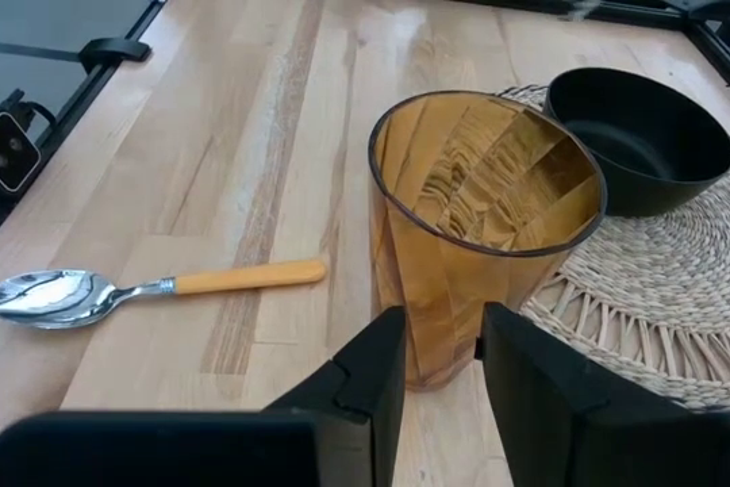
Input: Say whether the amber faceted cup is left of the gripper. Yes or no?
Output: No.
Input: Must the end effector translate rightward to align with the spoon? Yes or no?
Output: No.
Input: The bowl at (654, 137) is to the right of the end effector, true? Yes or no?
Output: Yes.
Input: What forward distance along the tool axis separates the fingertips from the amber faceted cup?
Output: 0.118 meters.
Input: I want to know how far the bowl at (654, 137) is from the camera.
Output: 0.422 meters.
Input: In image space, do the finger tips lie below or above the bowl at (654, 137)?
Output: Below.
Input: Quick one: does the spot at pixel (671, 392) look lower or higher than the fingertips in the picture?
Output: Lower.
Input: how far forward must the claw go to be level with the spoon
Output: 0.124 meters.
